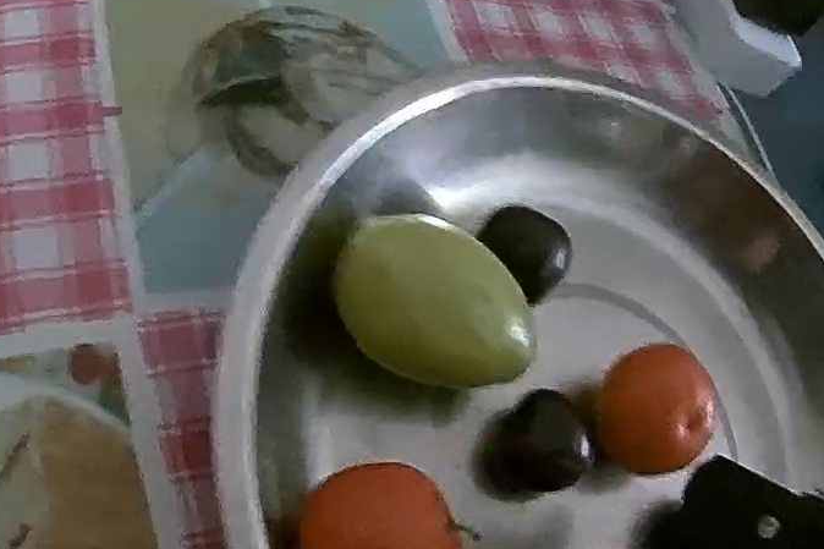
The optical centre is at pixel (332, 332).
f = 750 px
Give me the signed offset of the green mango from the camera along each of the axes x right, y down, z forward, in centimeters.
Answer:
1.9, -1.6, 17.4
